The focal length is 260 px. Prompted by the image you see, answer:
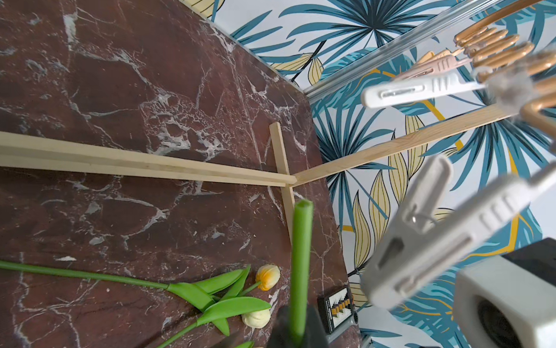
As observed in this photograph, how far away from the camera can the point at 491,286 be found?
3.56 inches

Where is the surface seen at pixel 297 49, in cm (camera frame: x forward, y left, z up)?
(72.1, -5.6, 32.6)

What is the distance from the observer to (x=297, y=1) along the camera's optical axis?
57.7 centimetres

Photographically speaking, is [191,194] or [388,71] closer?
[191,194]

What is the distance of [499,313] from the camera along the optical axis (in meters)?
0.09

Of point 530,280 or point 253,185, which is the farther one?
point 253,185

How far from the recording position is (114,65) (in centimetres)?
35.0

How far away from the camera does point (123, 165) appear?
11.27 inches

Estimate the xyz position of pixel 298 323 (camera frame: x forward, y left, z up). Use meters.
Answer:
(0.074, -0.006, -0.039)

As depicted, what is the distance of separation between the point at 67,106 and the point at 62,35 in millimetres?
82

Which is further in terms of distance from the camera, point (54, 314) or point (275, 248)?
point (275, 248)

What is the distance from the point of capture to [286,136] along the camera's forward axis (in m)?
0.68

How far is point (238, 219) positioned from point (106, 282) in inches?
8.17

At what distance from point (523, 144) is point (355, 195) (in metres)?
0.42

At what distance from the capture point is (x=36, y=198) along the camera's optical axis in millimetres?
255

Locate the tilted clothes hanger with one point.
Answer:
(504, 53)

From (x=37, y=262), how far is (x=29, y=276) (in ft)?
0.04

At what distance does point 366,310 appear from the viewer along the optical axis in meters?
0.76
